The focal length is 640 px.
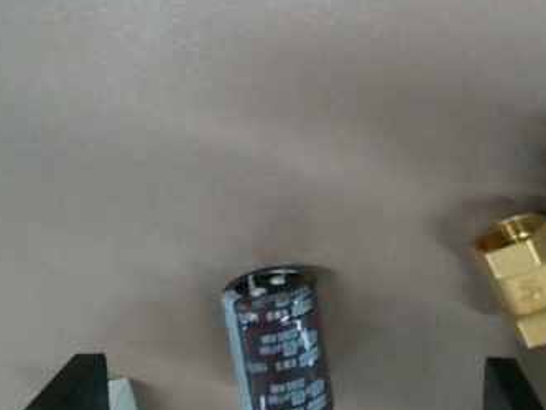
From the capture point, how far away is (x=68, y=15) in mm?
205

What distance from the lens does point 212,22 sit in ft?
0.655

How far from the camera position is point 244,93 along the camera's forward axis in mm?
204

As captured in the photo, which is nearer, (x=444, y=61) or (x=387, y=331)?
(x=444, y=61)

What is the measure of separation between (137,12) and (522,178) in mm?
134

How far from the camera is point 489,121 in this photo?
7.69 inches

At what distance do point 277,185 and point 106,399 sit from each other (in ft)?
0.274

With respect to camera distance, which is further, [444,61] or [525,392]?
[444,61]

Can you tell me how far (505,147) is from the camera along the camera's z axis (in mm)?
197

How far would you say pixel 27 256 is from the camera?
0.230 metres

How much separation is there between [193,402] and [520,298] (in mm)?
120

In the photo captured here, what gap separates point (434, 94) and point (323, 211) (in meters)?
0.053

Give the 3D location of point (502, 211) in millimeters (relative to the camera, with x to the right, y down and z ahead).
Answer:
(75, 2, 202)

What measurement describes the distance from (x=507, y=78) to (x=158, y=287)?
135 millimetres

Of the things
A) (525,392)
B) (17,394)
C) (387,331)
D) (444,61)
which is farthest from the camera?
(17,394)

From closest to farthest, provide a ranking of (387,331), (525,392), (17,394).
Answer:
(525,392)
(387,331)
(17,394)

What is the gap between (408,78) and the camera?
19.6 cm

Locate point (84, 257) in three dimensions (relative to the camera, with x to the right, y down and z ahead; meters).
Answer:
(-0.064, 0.017, 0.227)

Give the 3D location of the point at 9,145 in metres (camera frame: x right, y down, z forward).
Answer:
(-0.087, -0.020, 0.220)

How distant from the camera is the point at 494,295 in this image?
211 mm

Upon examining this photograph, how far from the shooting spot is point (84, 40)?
0.207m

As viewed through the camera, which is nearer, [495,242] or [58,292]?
[495,242]

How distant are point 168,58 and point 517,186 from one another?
119mm
